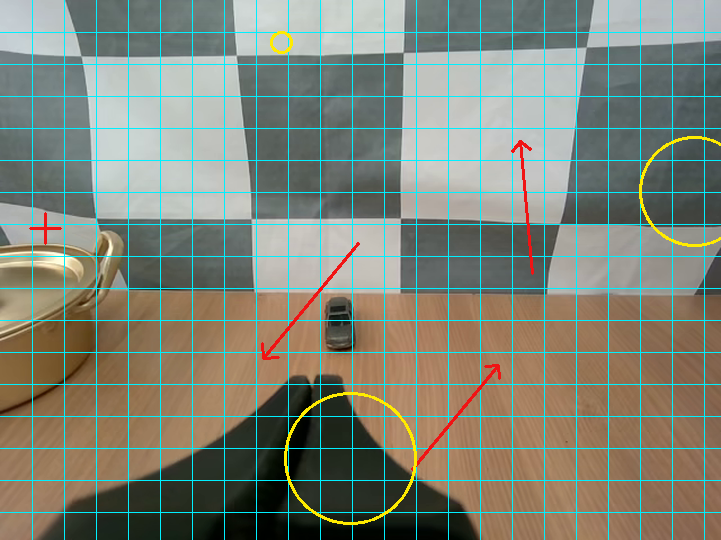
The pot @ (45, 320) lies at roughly 30.7 centimetres from the camera.
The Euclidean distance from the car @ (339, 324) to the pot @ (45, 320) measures 21.8 centimetres.
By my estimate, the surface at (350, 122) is 41.7 centimetres from the camera.
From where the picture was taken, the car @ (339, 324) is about 38.0 centimetres away.
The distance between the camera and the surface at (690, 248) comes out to 42.9 centimetres.
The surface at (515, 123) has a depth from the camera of 39.9 centimetres.
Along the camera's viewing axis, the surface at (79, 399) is 32.1 centimetres out.
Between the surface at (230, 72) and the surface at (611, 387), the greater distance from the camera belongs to the surface at (230, 72).
